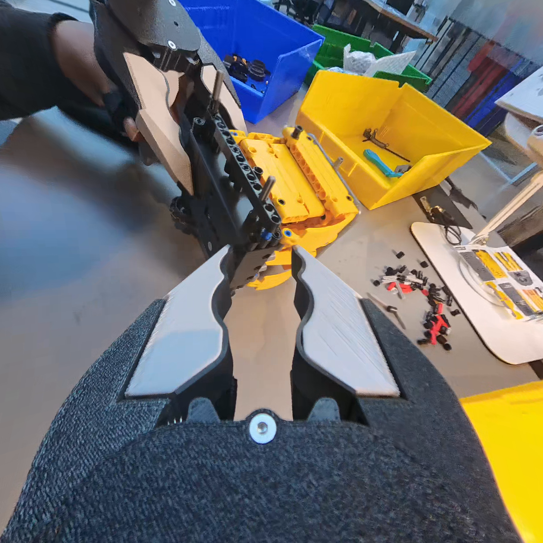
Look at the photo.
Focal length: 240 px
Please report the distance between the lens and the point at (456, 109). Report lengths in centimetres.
401.2 cm
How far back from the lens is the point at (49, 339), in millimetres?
162 mm
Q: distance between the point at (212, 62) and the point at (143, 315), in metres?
0.240 m
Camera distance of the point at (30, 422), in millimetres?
137 mm
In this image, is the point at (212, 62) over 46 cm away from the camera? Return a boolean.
false
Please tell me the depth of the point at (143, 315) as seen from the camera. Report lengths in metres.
0.085 m
